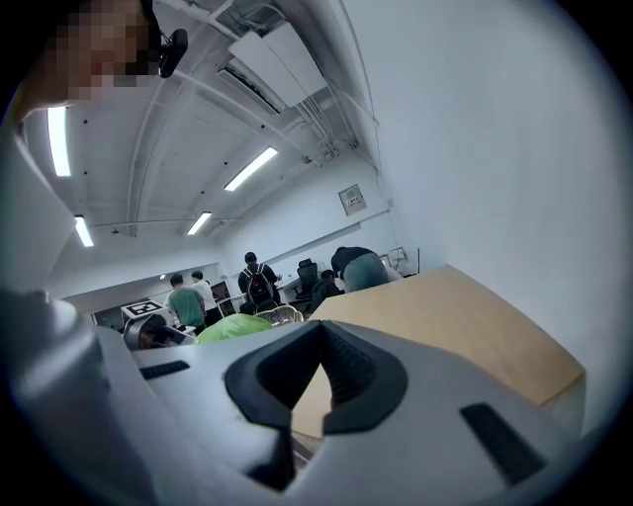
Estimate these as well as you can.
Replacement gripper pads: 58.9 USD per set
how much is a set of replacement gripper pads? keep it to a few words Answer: 58.9 USD per set
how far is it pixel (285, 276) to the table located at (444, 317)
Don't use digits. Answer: Three hundred eighty centimetres
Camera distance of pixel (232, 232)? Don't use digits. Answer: Four hundred thirty-eight centimetres
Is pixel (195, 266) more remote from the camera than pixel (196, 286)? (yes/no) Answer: Yes
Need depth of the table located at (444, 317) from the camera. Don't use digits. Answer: Forty-four centimetres
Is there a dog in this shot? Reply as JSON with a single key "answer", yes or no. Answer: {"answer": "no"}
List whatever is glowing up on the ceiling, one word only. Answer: lights
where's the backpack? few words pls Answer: on a standing person's back
